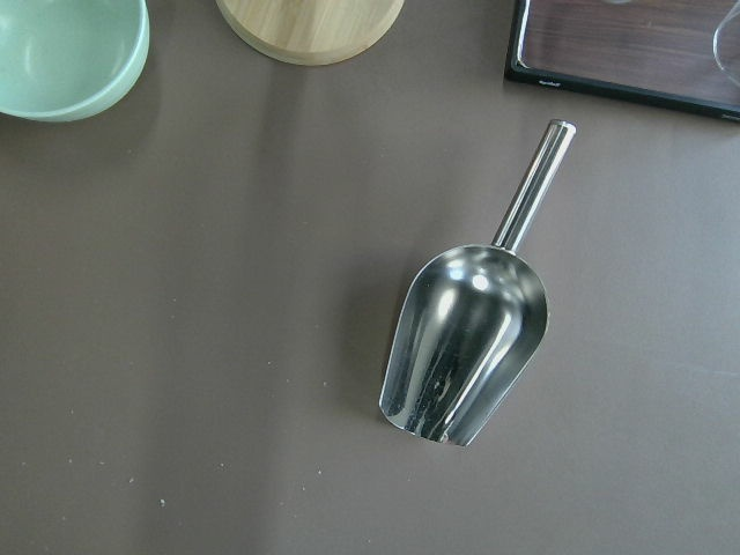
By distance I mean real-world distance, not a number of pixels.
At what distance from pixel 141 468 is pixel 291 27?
337mm

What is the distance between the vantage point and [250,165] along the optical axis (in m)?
0.396

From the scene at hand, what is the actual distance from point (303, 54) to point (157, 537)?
0.363 metres

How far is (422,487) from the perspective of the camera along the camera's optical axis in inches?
15.25

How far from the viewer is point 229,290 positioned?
1.280 feet

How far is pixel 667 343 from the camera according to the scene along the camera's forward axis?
40.1cm

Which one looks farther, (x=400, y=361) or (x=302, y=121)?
(x=302, y=121)

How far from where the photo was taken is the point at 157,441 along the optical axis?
0.381m

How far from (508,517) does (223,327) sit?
0.249 meters

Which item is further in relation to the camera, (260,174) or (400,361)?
(260,174)

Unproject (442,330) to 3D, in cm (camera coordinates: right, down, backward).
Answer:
(4.9, 3.8, -37.2)

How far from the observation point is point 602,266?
403 millimetres

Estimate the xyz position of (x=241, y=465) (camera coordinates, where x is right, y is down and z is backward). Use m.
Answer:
(-0.093, 0.136, -0.383)

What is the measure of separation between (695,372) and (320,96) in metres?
0.350

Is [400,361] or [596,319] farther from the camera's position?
[596,319]

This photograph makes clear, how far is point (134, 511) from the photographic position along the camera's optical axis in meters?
0.378

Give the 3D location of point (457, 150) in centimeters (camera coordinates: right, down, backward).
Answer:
(6.5, -9.4, -40.4)

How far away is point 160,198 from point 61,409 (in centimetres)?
16.6

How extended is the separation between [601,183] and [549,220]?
1.97 inches

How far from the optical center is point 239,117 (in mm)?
398

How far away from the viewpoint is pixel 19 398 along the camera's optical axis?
37.9 centimetres
